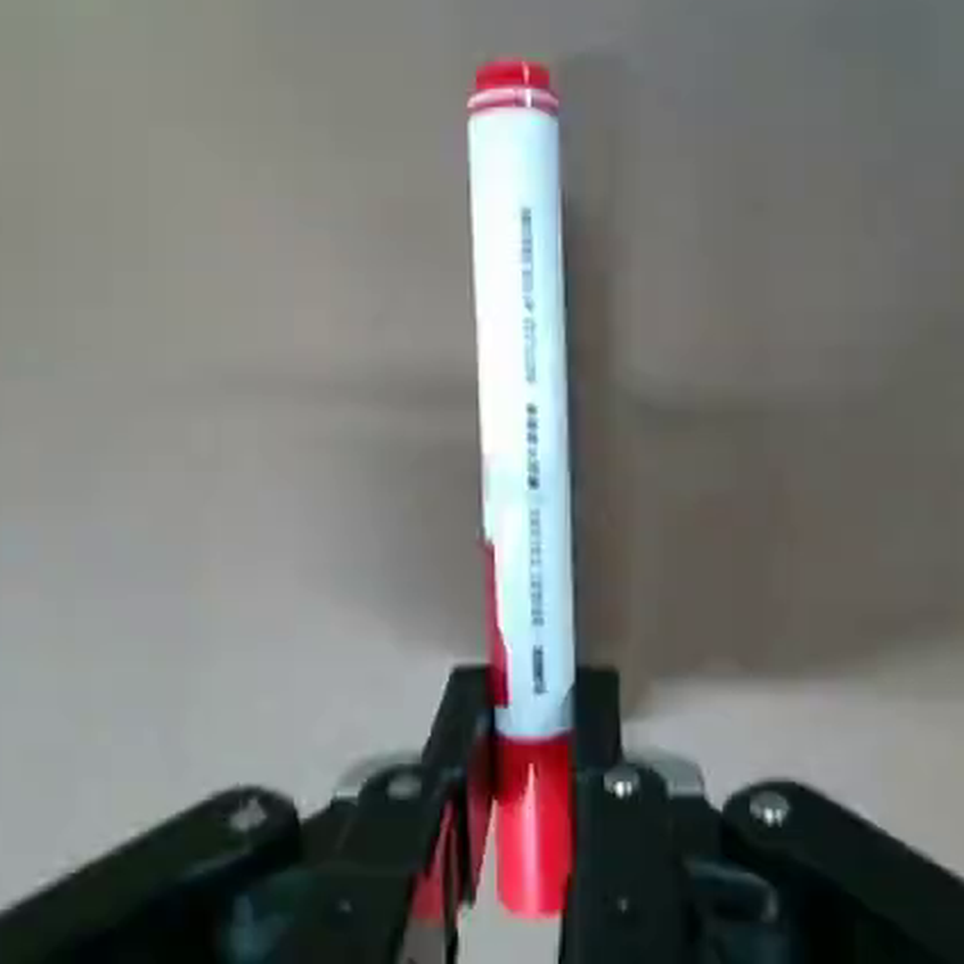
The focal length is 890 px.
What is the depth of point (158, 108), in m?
0.187
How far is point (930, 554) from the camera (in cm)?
16.2
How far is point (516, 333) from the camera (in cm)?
14.5
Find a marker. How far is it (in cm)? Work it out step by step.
Position in the image: (511, 103)
Edge pixels: (510, 62), (541, 913)
Apparent size = √((541 − 510)² + (913 − 62)²) = 852 px
Physical size ≈ 14.1 cm
Distance = focal length × physical size / apparent size = 890 × 14.1 / 852 = 14.7 cm
